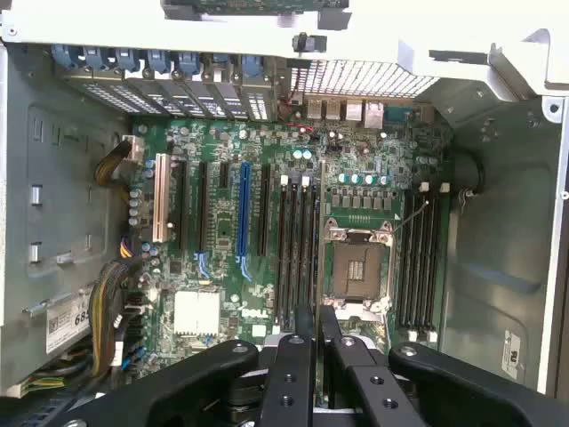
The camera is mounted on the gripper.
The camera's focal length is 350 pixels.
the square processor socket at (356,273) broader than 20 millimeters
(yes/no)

yes

